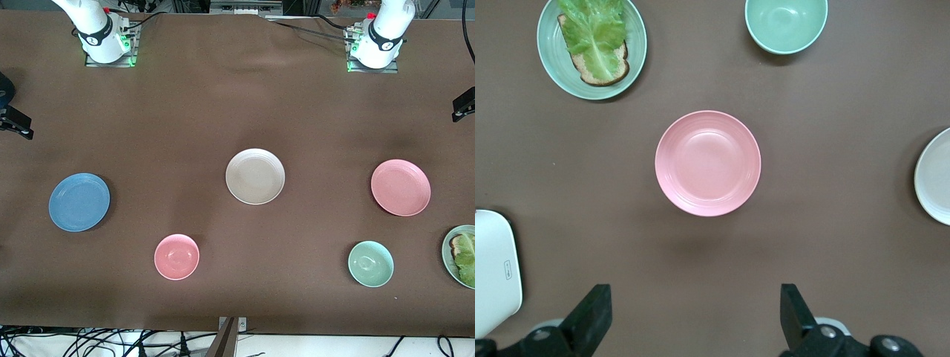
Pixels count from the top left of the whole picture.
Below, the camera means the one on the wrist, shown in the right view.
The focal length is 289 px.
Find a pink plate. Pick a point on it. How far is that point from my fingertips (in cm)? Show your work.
Where the fingertips would meet: pixel (696, 291), depth ≈ 16.4 cm
Pink plate: pixel (707, 163), depth ≈ 56.1 cm
Ahead = object depth − fingertip depth = 56.1 − 16.4 = 39.7 cm
Right of the fingertips ≈ -0.4 cm
Down from the fingertips ≈ -9.8 cm
Total distance = √(ahead² + right² + down²) = √(39.7² + (-0.4)² + (-9.8)²) = 40.9 cm
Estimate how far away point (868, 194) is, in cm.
55.9
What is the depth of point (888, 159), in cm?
54.8
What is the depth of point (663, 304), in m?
0.61
